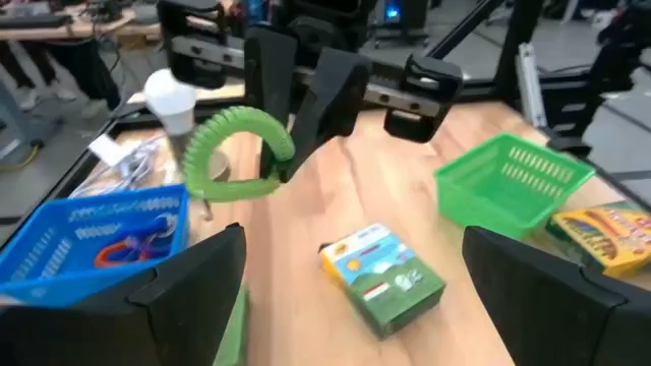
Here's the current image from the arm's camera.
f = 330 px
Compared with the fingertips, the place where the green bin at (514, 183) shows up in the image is higher.
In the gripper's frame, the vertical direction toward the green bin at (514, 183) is down.
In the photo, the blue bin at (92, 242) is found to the left of the gripper.
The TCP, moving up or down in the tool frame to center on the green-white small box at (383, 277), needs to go 12.4 cm down.
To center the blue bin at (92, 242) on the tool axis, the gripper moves 28.0 cm left and 13.2 cm down.
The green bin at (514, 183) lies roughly 39.9 cm from the fingertips.
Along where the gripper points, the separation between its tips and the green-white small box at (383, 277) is 15.5 cm.
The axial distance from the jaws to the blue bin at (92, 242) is 23.0 cm.
